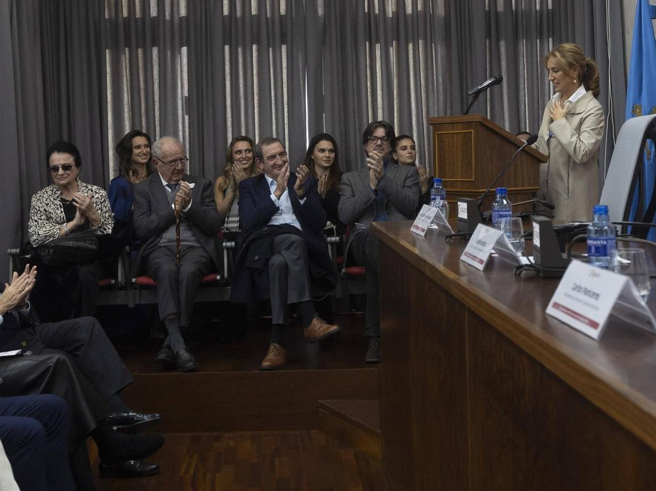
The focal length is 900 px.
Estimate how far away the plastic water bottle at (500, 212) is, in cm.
258.4
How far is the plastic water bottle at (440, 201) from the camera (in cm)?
350.1
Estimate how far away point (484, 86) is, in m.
3.445
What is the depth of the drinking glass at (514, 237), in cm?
222.9
